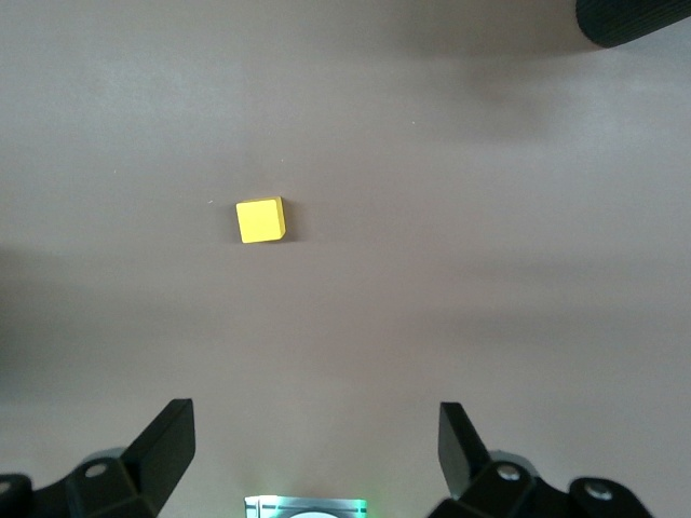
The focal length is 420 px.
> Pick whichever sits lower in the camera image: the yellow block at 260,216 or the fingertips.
The fingertips are lower in the camera image.
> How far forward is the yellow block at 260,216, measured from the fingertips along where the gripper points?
0.365 m or so.
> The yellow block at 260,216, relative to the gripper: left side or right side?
Left!
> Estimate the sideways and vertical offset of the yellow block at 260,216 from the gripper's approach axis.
Shift 0.094 m to the left and 0.073 m up.
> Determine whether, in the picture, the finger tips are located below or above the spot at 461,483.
The finger tips appear above the spot at 461,483 in the picture.
